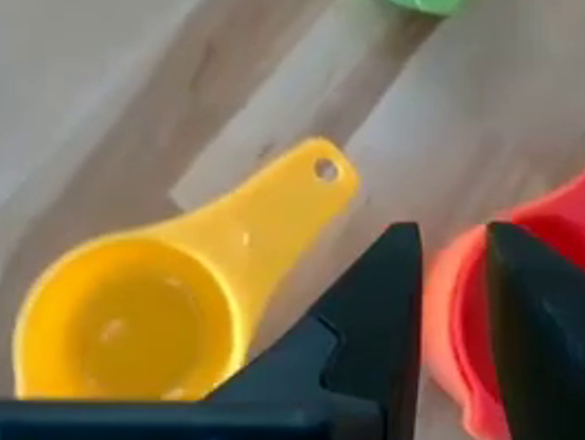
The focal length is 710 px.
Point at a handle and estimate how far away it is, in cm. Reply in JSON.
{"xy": [249, 234], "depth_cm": 25.5}
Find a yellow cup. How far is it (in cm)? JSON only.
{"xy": [141, 306], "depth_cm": 27.0}
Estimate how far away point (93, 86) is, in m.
0.29
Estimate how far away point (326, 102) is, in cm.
31.5
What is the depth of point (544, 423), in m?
0.08
